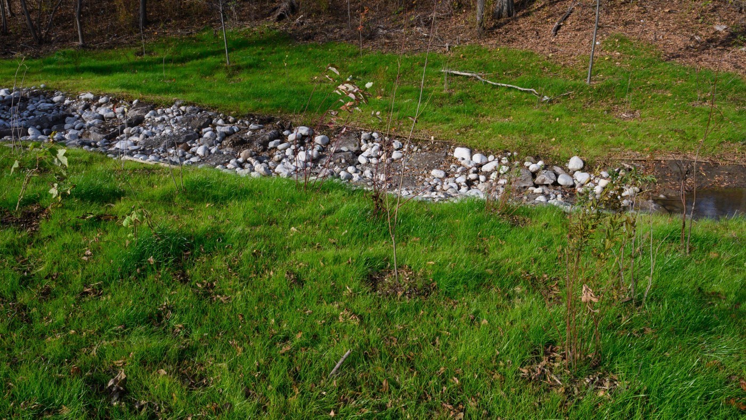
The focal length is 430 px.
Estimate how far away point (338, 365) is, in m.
2.85
